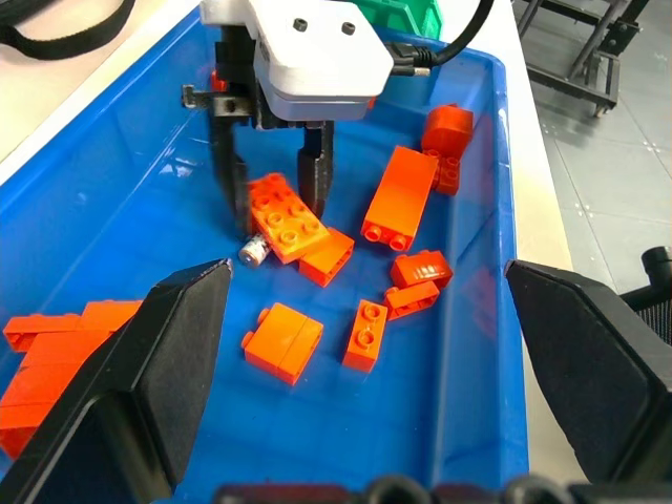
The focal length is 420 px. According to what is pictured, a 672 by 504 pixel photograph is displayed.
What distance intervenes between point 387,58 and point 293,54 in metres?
0.035

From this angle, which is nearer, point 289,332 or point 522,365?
point 522,365

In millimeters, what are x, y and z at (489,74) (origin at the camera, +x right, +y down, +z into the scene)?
(108, -128, 290)

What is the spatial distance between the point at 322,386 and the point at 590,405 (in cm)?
14.4

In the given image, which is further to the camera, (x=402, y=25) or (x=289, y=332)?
(x=402, y=25)

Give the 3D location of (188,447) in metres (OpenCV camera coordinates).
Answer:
(-0.026, 0.035, 0.073)

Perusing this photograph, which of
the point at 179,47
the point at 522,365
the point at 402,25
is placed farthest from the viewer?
the point at 402,25

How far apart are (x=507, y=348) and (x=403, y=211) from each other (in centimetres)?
10.9

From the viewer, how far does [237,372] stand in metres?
0.197

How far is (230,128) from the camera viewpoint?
20.2cm

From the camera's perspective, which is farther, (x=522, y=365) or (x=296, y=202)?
(x=296, y=202)

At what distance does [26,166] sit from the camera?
0.180m

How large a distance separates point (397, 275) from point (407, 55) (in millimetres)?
111

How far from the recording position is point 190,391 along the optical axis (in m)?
0.074

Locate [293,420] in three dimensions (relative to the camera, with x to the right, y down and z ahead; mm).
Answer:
(-20, 76, 189)

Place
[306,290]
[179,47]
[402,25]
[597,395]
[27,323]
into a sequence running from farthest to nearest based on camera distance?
[402,25], [179,47], [306,290], [27,323], [597,395]

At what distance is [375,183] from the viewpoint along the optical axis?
288 mm

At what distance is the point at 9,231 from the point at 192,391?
0.506ft

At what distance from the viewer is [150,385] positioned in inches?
2.40

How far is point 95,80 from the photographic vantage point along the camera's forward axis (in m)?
0.311

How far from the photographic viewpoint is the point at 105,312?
0.191 m

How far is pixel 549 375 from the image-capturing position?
82mm

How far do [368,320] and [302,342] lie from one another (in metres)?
0.033
